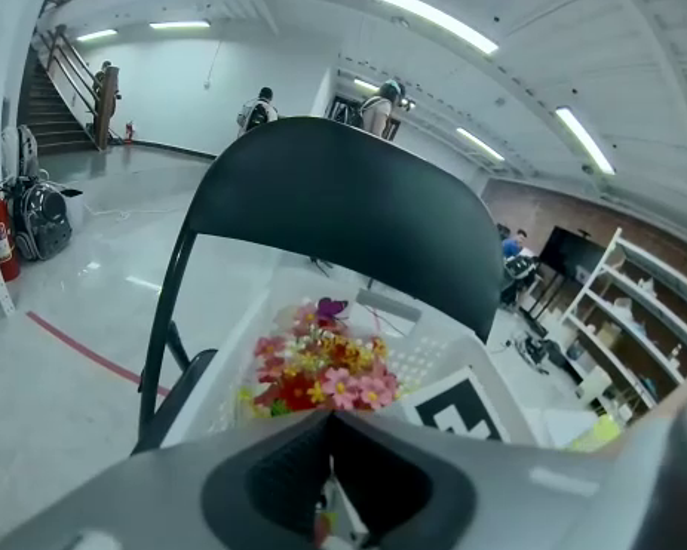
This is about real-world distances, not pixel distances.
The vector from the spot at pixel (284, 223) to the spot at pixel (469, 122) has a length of 17.8 ft.
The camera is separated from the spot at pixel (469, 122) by 12.7 ft.
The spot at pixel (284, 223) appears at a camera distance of 0.9 ft.
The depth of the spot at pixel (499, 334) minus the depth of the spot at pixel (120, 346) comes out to 5.1 ft.
